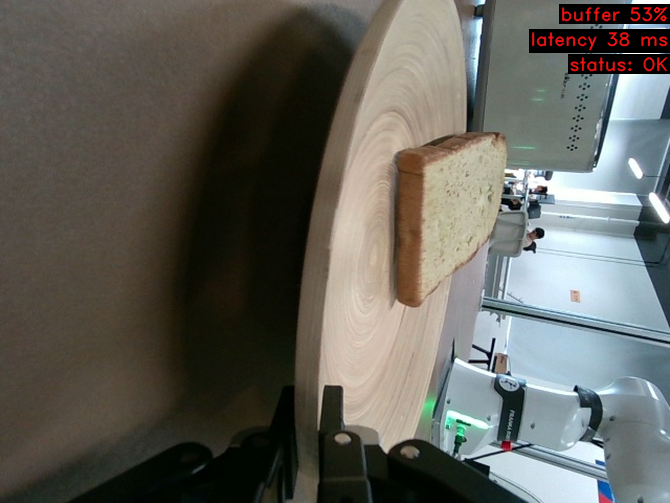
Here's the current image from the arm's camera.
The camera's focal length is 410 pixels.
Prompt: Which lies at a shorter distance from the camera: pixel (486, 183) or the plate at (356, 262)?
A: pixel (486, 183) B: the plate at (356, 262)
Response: B

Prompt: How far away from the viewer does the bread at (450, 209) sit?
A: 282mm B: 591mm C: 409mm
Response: A

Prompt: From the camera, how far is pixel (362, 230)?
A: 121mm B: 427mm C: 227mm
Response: C

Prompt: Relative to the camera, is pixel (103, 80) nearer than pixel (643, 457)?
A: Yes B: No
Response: A

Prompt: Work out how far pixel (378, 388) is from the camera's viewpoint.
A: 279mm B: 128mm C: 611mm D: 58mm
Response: A

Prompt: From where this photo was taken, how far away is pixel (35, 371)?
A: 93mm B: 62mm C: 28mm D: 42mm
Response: A

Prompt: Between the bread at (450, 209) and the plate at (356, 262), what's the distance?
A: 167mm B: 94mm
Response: B

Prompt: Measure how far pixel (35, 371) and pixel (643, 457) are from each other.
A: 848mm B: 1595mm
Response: A

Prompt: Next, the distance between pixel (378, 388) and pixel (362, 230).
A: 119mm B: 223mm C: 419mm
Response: A

